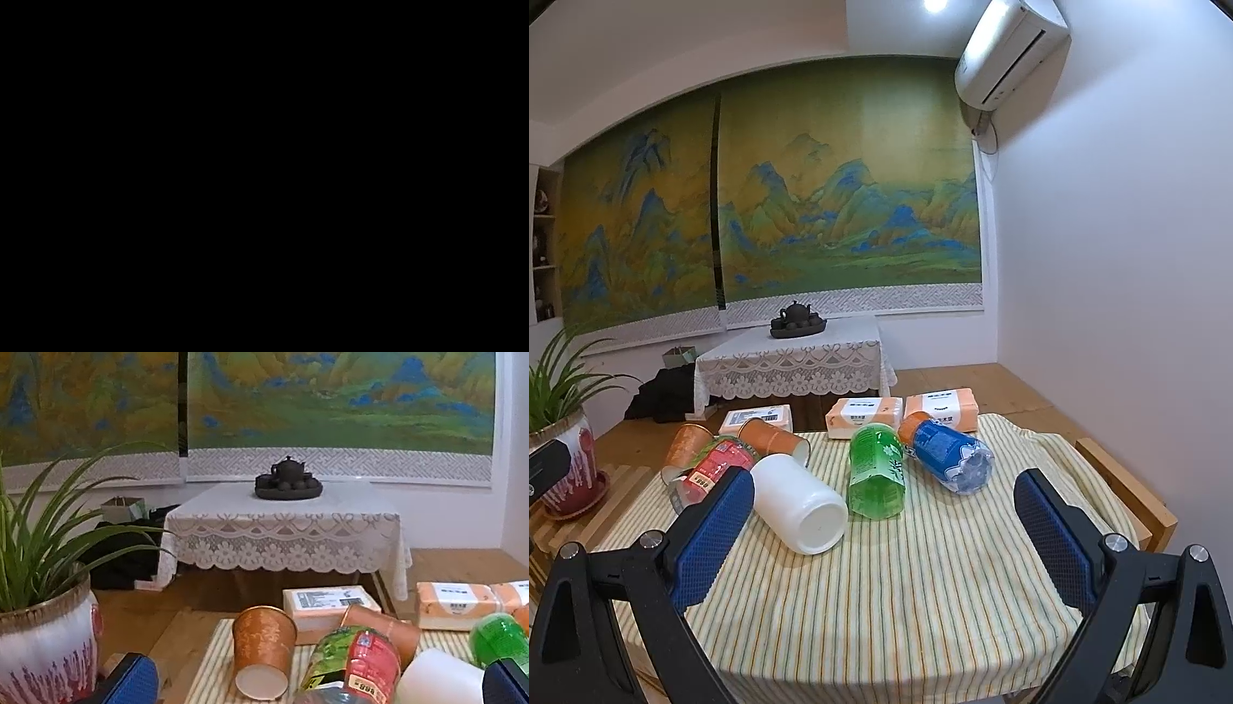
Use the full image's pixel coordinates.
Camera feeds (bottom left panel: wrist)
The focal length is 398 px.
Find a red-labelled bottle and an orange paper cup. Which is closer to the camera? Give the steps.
Red-labelled bottle: pixel (352, 690), depth: about 28.1 cm
Orange paper cup: pixel (263, 652), depth: about 37.3 cm
Compare the depths: 28.1 < 37.3
Answer: red-labelled bottle
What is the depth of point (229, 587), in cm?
143.3
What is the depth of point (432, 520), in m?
1.917
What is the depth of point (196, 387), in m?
1.695
